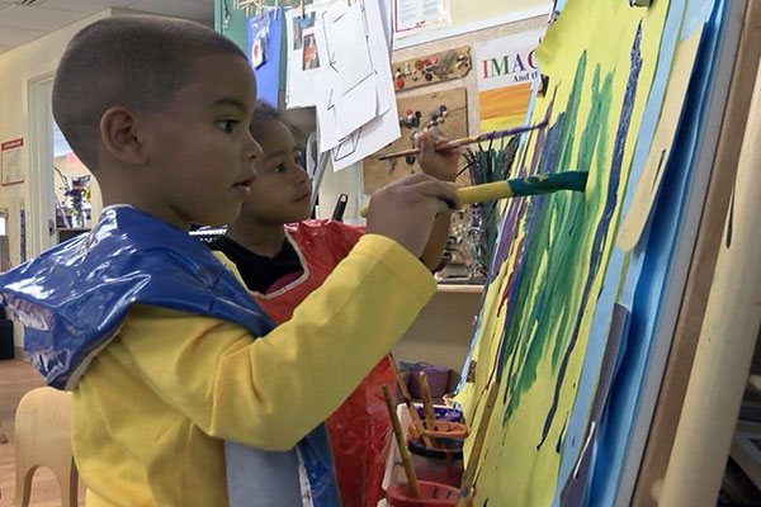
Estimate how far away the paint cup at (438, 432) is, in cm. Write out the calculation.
Edges: (407, 429), (467, 430)
Real size across the view: about 7.1 cm
Size in pixels = sqrt((467 - 407)^2 + (430 - 429)^2) = 60 px
Focal length: about 780 px
Depth = focal length * real size / size in pixels = 780 * 7.1 / 60 = 92.3 cm
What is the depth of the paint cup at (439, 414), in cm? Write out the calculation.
Edges: (416, 411), (463, 414)
Real size across the view: about 6.6 cm
Size in pixels = sqrt((463 - 416)^2 + (414 - 411)^2) = 47 px
Depth = focal length * real size / size in pixels = 780 * 6.6 / 47 = 109.5 cm
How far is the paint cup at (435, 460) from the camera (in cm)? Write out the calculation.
Edges: (408, 449), (462, 449)
Real size across the view: about 5.9 cm
Size in pixels = 462 - 408 = 54 px
Depth = focal length * real size / size in pixels = 780 * 5.9 / 54 = 85.2 cm
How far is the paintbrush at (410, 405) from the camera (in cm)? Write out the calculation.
Edges: (389, 354), (428, 447)
Real size across the view: about 12.0 cm
Size in pixels = sqrt((428 - 389)^2 + (447 - 354)^2) = 101 px
Depth = focal length * real size / size in pixels = 780 * 12.0 / 101 = 92.7 cm
